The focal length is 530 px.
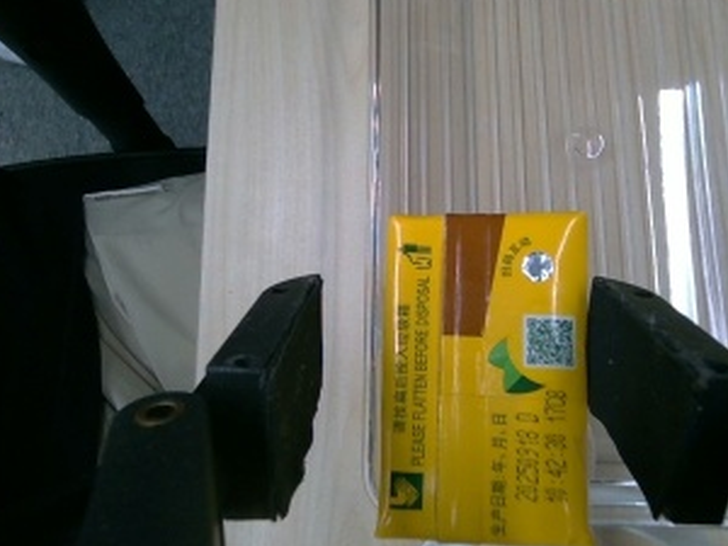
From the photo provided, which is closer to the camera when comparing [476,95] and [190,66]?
[476,95]

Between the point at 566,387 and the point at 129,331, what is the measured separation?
0.994ft

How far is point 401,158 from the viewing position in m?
0.230

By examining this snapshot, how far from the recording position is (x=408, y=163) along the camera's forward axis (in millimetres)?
228

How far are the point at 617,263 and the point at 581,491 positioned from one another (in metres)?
0.136

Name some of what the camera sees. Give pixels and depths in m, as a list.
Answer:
- yellow rectangular drink carton [488,377]: 0.099 m

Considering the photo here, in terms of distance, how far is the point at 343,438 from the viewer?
212 millimetres

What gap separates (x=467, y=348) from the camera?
0.100 m

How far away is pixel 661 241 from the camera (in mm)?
204

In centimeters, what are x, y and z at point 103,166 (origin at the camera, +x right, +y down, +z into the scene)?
(-22.7, -9.3, 47.7)

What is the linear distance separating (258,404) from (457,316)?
0.150 feet

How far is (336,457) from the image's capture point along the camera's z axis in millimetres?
211

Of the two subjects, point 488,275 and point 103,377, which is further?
point 103,377

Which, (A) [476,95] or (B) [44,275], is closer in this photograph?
(A) [476,95]

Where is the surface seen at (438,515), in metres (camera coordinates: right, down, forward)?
(0.014, 0.045, 0.097)

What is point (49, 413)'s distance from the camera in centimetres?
30.1

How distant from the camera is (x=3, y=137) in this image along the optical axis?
1.078 metres

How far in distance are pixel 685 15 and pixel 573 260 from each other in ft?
0.624
